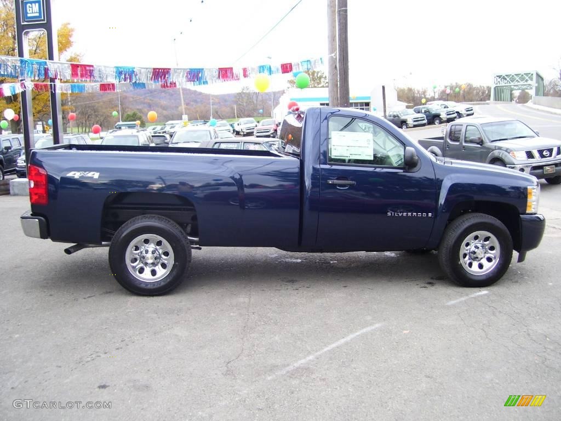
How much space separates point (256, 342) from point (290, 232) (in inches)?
63.4

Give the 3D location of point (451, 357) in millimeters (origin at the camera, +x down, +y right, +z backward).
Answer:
(1186, 1385, -4352)

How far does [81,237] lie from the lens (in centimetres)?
581

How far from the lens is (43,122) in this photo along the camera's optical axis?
48.1 metres

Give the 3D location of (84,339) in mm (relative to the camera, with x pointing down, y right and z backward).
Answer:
(1130, -1722, -4730)

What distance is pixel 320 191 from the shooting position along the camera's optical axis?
584cm

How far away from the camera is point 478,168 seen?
6.17 metres

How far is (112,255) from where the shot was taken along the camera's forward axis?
18.5ft

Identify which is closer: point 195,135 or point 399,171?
point 399,171

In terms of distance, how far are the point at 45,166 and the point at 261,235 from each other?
7.81ft

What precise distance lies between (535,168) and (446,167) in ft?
26.9

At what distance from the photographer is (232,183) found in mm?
5773

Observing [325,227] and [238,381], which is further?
[325,227]

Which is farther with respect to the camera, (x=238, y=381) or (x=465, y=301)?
(x=465, y=301)

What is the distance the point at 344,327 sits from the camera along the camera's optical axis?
4.95 m

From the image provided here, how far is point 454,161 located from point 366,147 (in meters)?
1.17

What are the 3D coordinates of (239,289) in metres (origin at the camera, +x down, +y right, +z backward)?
(0.90, -0.47, -6.13)

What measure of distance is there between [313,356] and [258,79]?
14.7 meters

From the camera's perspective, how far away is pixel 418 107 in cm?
4497

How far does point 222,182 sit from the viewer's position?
5766 mm

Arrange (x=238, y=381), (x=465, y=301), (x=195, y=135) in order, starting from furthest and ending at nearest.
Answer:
(x=195, y=135) → (x=465, y=301) → (x=238, y=381)

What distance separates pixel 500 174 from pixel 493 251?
0.88 m

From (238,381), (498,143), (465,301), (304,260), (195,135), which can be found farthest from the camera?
(195,135)
